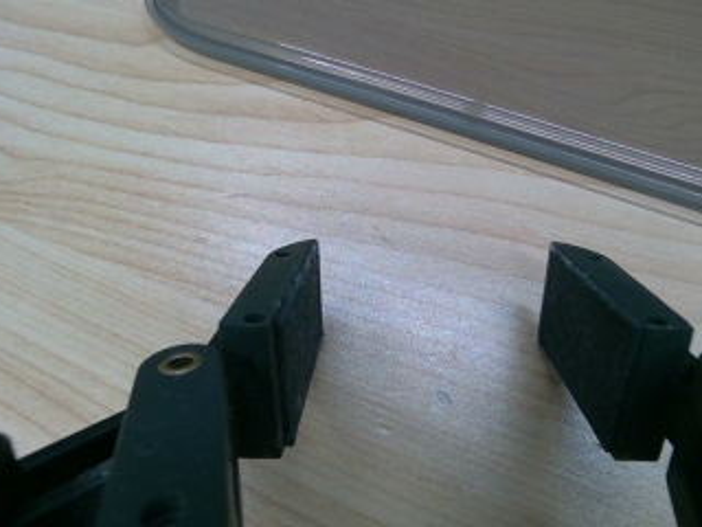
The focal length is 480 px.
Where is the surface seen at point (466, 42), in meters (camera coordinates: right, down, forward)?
(0.038, -0.073, 0.154)

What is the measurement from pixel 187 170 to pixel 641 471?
130 mm

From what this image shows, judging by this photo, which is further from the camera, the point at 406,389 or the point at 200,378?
the point at 406,389

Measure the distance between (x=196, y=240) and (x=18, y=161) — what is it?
6.1cm

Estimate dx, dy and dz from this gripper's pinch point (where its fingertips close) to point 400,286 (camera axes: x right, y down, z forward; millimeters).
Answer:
(-7, -1, 2)

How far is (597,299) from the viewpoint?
2.84 inches

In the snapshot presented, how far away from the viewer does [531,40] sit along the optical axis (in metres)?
0.153

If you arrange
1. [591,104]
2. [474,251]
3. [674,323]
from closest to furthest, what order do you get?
1. [674,323]
2. [474,251]
3. [591,104]

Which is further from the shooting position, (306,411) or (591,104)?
(591,104)

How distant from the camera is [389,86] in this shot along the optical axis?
14.5 centimetres

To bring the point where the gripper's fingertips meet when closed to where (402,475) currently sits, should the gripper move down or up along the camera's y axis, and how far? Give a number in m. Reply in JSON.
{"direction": "down", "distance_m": 0.035}

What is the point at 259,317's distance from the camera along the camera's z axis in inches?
2.72

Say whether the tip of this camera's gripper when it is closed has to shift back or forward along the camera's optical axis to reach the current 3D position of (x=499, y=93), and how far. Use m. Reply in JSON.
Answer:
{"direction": "forward", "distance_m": 0.030}

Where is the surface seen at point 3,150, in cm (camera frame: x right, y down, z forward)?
(-9.8, -3.2, 14.4)

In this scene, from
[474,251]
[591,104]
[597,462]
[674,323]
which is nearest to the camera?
[674,323]

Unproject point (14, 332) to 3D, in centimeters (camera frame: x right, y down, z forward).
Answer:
(-7.6, 1.6, 11.5)

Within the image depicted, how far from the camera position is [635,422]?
0.220ft

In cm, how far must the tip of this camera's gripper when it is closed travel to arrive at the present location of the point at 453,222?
2.1

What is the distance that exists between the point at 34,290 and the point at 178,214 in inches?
1.46

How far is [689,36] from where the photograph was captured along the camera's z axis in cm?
15.0

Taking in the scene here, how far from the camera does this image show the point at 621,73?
0.143 meters

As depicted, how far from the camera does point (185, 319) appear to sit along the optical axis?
0.371 ft

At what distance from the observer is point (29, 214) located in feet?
0.432

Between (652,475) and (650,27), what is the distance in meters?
0.145

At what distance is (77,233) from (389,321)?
83mm

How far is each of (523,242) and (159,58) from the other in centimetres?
13.0
